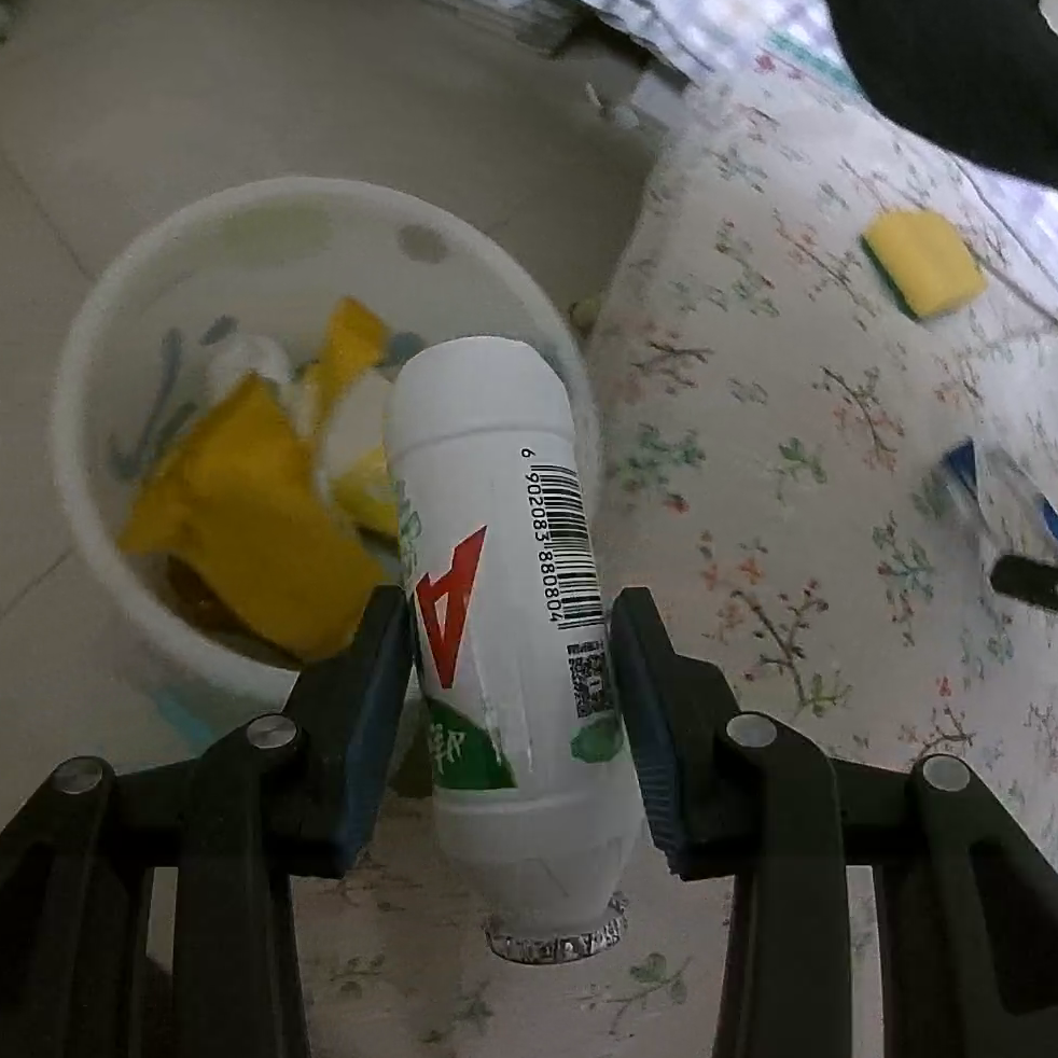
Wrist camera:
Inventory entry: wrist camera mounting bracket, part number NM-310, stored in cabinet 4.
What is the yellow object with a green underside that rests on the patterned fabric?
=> A sponge
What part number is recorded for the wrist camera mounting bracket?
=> The recorded part number is NM-310.
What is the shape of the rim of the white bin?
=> The rim of the white bin is round.
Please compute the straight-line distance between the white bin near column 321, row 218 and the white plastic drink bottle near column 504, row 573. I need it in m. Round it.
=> ~0.19 m
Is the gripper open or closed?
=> Partly open
